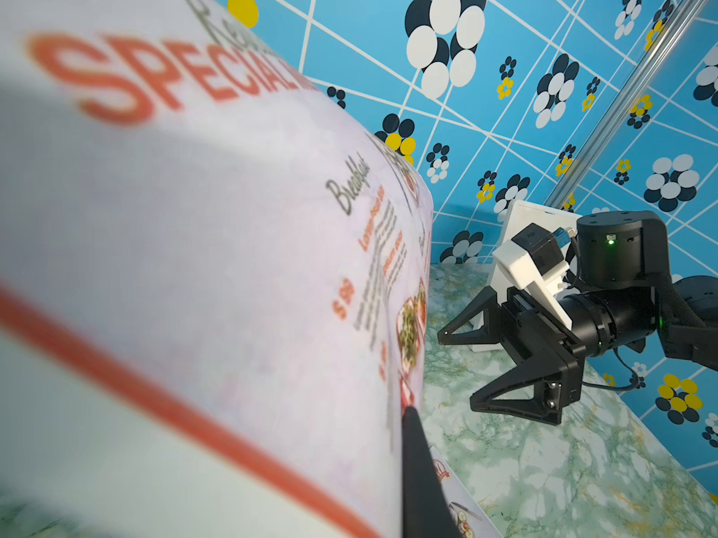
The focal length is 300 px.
The image puts the surface at (591,188) at a depth of 0.720 m.
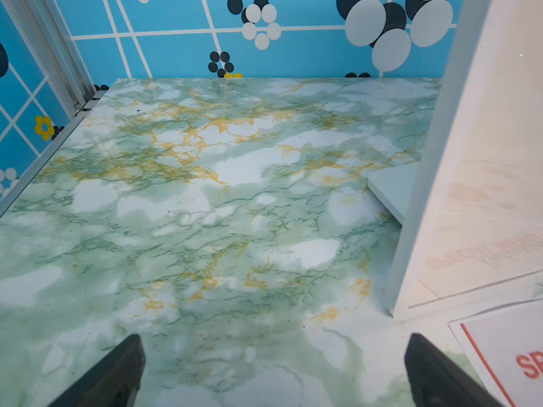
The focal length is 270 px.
The image puts the surface at (322,399) at a depth of 0.155 m.
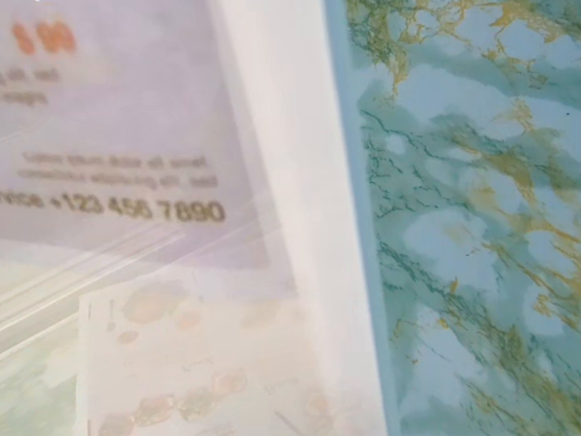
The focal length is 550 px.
The image puts the surface at (537,264) at a depth of 0.306 m.
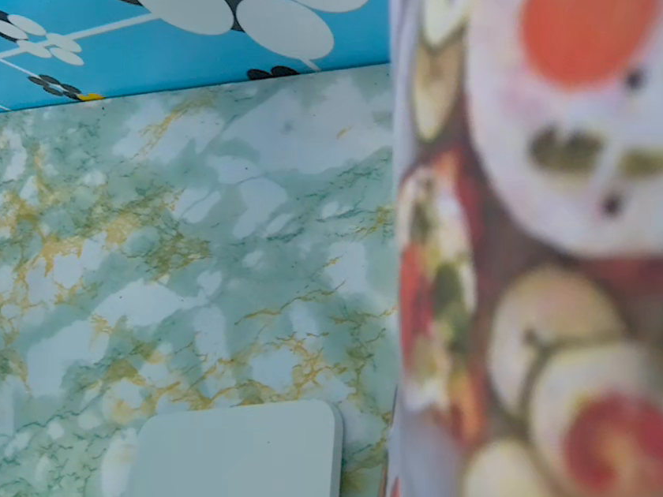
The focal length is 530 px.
The image puts the surface at (144,42) at a depth of 0.363 m.
